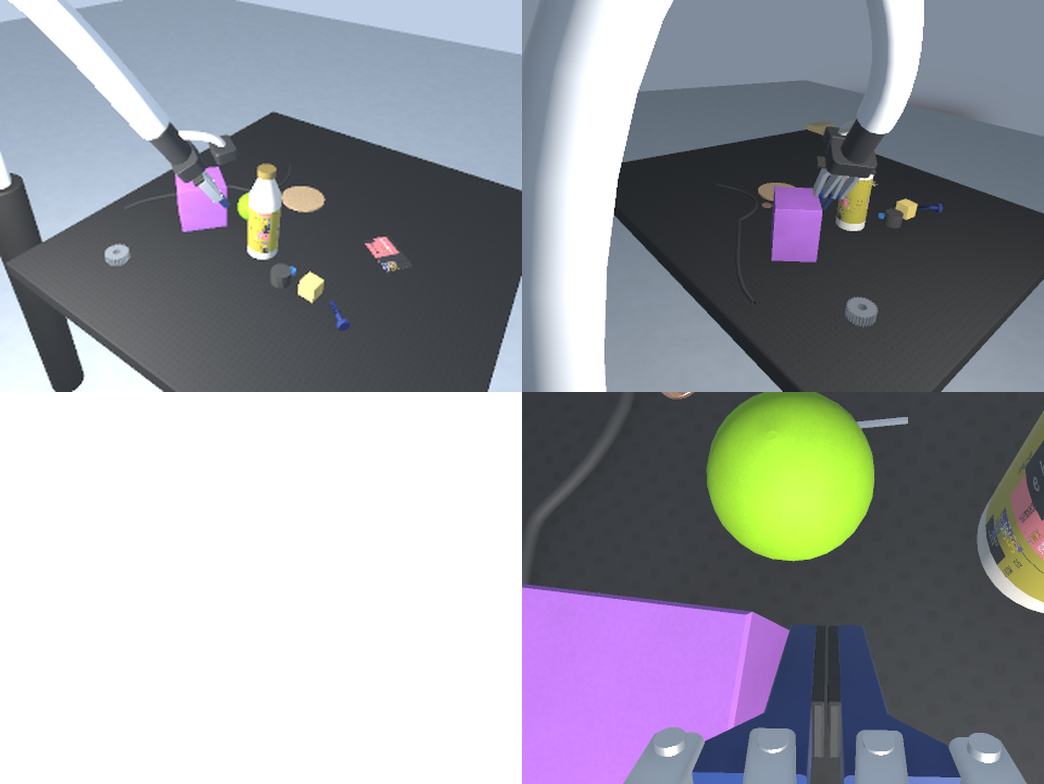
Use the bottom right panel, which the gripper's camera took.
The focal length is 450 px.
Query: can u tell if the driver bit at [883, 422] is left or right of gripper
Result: Right.
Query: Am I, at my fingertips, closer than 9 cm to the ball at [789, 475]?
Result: Yes.
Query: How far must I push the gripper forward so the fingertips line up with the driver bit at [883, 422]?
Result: 3.8 in.
